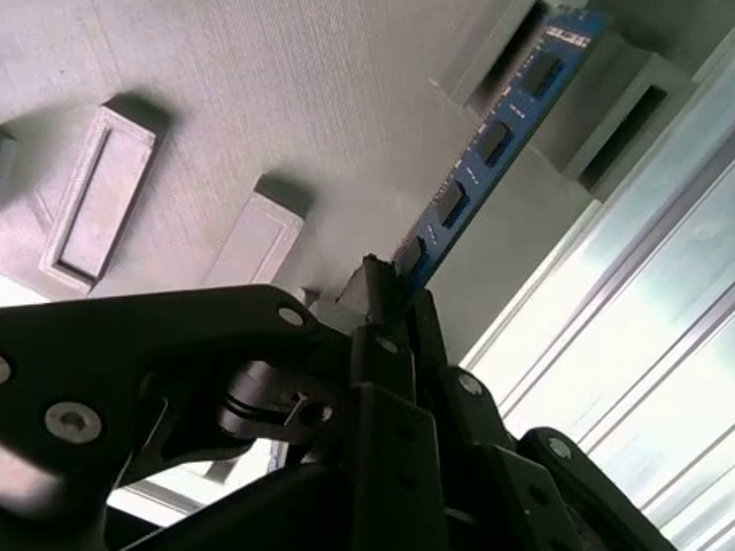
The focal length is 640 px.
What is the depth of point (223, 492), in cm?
26.9
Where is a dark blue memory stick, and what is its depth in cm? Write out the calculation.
Position in the image: (571, 33)
Edges: (405, 288), (585, 10)
Apparent span = √((585 - 405)² + (288 - 10)²) = 331 px
True span ≈ 6.9 cm
Distance = focal length × true span / apparent span = 640 × 6.9 / 331 = 13.3 cm
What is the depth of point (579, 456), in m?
0.119
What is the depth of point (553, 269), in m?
0.212
